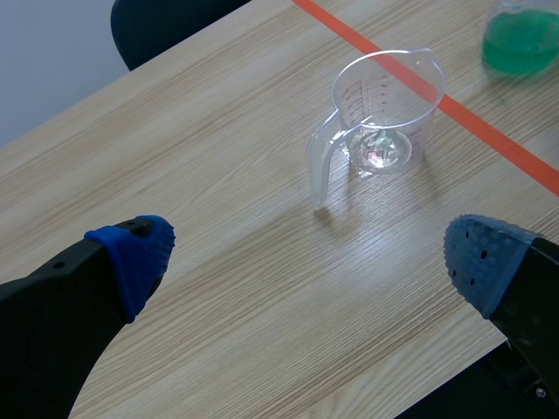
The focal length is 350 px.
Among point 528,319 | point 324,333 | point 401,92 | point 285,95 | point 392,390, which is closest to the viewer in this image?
point 528,319

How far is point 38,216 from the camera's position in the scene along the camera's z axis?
439 millimetres

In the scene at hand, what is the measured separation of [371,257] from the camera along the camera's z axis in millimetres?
306

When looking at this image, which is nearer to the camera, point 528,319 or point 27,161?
point 528,319

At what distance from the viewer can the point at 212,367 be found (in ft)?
0.962

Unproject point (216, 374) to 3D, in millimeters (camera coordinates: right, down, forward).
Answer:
(-56, 134, 289)

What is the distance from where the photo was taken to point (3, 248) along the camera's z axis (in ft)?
1.399

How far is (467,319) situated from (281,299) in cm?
15.0

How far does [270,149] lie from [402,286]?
20.9 cm

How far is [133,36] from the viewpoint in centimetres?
54.8

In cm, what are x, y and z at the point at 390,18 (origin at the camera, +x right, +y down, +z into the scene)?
(14.6, -26.6, 45.6)

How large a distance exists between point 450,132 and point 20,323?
1.233ft

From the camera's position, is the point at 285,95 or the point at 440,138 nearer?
the point at 440,138

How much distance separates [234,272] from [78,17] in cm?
79.9

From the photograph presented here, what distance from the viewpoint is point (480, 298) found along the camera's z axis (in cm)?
9.2

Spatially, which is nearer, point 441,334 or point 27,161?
point 441,334

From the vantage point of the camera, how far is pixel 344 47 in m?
0.451

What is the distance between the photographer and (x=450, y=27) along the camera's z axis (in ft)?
1.381

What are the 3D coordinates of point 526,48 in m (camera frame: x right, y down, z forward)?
(0.239, -0.165, 0.332)

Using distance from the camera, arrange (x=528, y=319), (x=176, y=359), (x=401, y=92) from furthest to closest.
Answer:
(x=401, y=92), (x=176, y=359), (x=528, y=319)

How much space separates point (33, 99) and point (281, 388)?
73.5cm

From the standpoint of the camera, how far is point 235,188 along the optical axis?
1.253 feet

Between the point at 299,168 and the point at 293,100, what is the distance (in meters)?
0.106
